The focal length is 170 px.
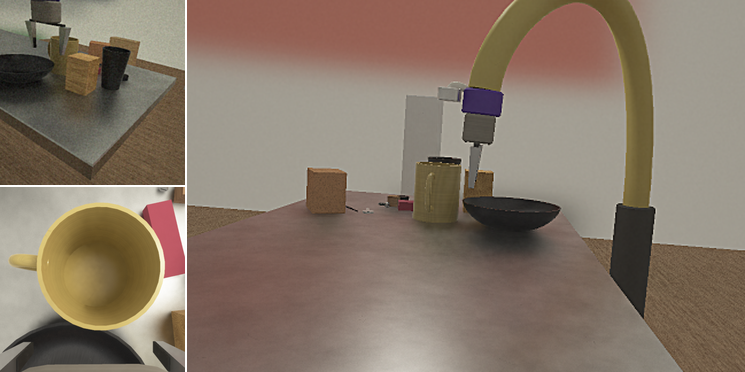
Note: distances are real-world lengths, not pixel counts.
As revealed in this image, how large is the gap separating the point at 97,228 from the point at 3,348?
186mm

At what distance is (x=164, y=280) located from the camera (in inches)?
8.68

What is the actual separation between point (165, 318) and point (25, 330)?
0.178 m

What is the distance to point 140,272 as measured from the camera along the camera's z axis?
0.161 metres

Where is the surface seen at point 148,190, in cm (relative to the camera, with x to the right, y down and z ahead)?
(7.3, -11.7, 22.4)

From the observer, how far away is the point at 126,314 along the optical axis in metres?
0.127

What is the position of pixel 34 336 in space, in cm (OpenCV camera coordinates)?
(-6.2, 6.0, 18.3)

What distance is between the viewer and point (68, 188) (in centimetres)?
22.2

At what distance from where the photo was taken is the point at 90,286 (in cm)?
21.5

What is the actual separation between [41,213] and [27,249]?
0.048 meters

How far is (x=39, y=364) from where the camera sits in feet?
0.687

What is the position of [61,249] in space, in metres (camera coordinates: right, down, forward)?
(-0.029, -0.028, 0.159)

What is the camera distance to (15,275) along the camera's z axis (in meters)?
0.218

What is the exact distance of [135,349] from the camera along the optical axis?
21.7 cm

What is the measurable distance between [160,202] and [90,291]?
137mm

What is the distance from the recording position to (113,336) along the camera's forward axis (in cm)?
17.4

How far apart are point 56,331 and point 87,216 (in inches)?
5.00
